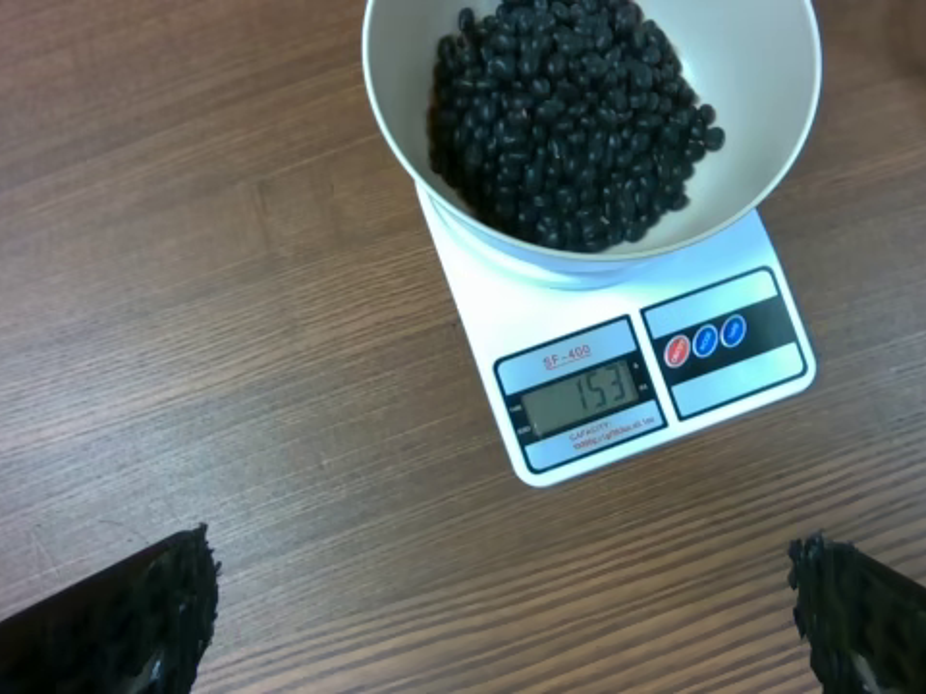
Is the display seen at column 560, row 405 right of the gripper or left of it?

right

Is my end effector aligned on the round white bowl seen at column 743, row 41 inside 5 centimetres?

no

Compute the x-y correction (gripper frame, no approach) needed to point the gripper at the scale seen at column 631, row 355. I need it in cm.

right: 5 centimetres / down: 6 centimetres

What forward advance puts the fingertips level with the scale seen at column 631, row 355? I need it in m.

roughly 0.19 metres

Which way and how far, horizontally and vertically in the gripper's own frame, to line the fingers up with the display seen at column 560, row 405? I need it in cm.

right: 2 centimetres / down: 8 centimetres

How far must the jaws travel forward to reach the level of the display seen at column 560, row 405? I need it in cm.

roughly 18 centimetres

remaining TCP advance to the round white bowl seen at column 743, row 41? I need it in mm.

roughly 224 millimetres

